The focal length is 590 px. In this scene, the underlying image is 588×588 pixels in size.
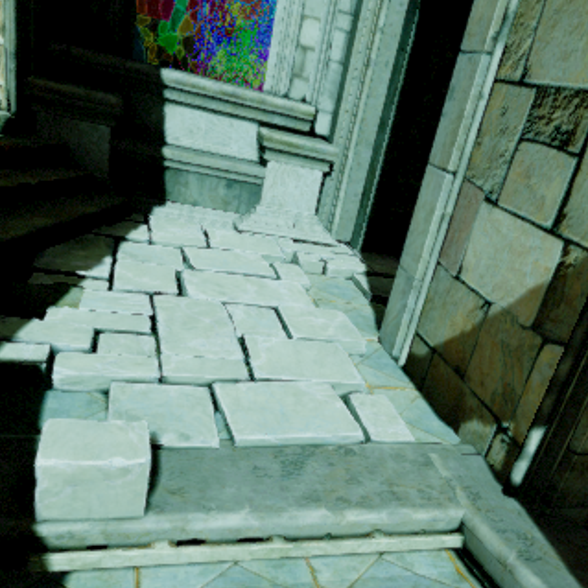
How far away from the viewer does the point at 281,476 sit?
335 centimetres

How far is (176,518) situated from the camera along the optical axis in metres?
2.89

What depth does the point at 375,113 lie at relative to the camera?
26.1 ft

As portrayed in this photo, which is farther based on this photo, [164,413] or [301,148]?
[301,148]

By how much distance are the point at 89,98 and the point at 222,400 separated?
15.0 feet

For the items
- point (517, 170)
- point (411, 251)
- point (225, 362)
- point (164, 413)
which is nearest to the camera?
point (164, 413)

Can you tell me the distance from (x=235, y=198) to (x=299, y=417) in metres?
4.72

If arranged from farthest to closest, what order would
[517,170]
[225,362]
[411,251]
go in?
1. [411,251]
2. [225,362]
3. [517,170]

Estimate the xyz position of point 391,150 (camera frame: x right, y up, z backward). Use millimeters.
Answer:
(1293, 1791, -7824)

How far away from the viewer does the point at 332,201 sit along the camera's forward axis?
8.39 metres

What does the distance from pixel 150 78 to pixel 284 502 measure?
584cm

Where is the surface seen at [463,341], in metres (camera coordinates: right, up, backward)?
(1.31, -0.37, -4.40)

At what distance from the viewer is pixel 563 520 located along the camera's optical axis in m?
3.37

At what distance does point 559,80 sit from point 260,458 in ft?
9.81

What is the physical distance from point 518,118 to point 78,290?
3662mm

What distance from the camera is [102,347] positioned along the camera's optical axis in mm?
4320

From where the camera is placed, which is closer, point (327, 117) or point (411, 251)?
point (411, 251)

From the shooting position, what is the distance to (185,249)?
22.1 feet

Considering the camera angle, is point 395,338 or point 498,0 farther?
point 395,338

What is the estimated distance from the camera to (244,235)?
7.66m

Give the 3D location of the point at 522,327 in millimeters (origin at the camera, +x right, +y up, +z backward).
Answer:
(1511, -222, -3748)

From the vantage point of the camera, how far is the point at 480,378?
13.5ft

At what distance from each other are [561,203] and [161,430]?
109 inches
